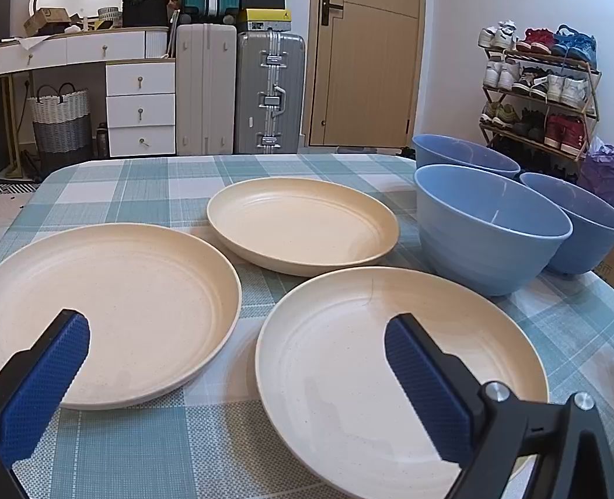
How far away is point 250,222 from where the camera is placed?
448 mm

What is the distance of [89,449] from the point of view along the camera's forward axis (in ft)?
0.55

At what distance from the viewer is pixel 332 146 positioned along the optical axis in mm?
3010

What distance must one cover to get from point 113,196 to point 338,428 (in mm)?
448

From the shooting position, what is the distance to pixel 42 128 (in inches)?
63.86

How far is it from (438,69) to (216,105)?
6.802 ft

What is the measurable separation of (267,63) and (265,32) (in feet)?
0.65

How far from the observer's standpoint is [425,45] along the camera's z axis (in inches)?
109.49

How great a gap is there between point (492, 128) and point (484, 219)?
198.1 cm

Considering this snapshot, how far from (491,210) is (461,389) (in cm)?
42.3

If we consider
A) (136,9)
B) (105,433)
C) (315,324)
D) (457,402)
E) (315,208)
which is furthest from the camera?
(136,9)

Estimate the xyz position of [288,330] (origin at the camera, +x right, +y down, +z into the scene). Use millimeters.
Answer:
(-13, 62, 273)

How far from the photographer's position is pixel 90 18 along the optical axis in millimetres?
1619

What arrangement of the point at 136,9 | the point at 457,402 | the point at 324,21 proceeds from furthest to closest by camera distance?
the point at 324,21, the point at 136,9, the point at 457,402

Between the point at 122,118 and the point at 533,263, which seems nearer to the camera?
the point at 533,263

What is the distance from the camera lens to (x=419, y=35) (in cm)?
271.4

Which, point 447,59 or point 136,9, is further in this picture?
point 447,59

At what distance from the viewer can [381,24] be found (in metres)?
2.56

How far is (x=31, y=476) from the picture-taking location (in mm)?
134

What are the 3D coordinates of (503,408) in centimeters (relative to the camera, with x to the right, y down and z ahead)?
(4.8, 3.8, 7.0)

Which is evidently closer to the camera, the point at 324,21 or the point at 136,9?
the point at 136,9

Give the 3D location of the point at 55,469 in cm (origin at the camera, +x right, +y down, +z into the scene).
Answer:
(-13.9, 14.0, 14.5)

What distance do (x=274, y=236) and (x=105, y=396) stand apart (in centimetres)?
27.3
